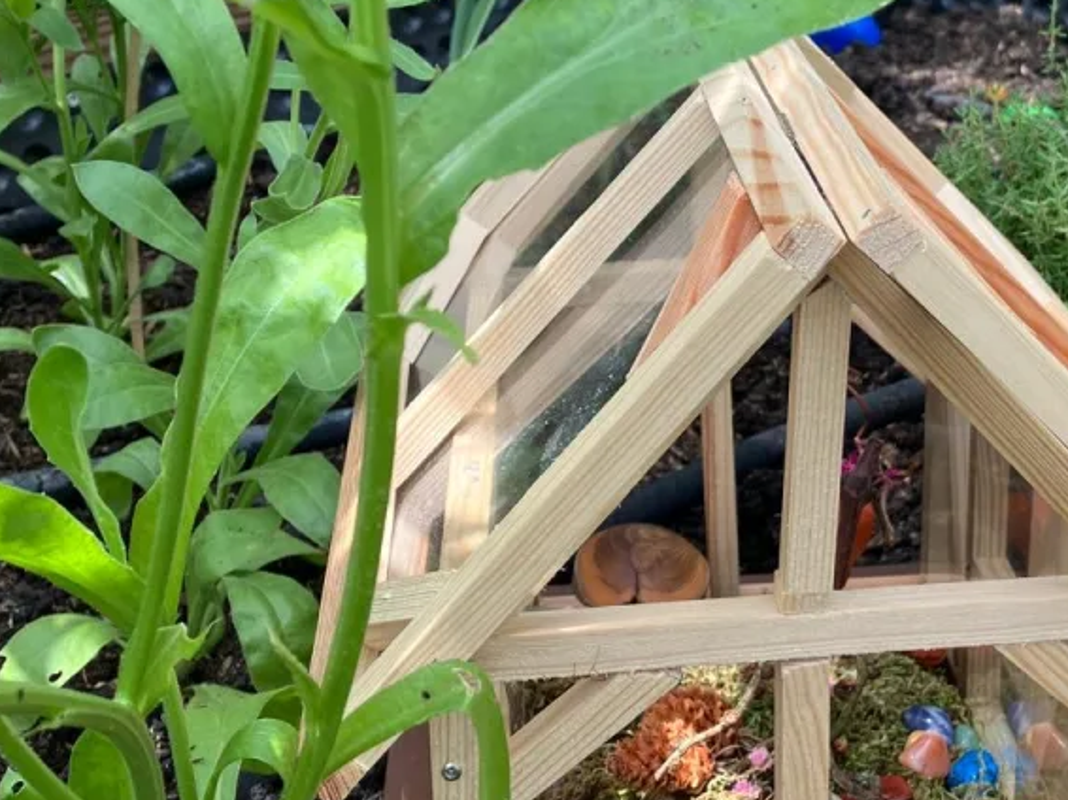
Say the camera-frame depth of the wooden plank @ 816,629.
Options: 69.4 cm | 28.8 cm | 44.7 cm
69.4 cm
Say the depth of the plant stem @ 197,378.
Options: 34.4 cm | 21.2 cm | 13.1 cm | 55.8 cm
55.8 cm
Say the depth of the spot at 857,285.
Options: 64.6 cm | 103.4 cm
64.6 cm
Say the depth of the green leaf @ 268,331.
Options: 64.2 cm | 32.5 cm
64.2 cm
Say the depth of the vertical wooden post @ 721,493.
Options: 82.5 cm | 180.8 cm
82.5 cm
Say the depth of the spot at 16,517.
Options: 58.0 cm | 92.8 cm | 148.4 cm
58.0 cm
